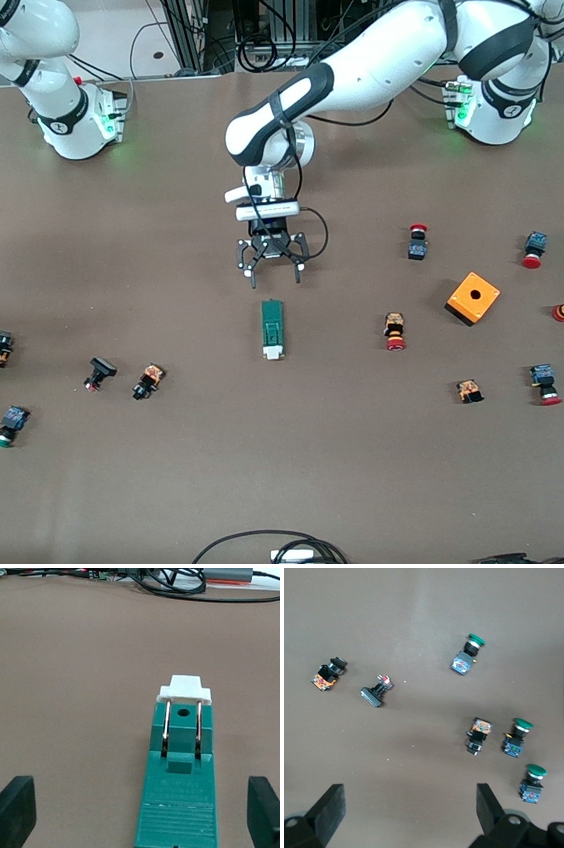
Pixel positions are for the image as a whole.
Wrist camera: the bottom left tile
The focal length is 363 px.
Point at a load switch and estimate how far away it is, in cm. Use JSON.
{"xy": [178, 795], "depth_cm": 20.9}
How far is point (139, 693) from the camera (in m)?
0.358
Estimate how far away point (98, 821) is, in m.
0.230
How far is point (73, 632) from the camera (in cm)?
48.0
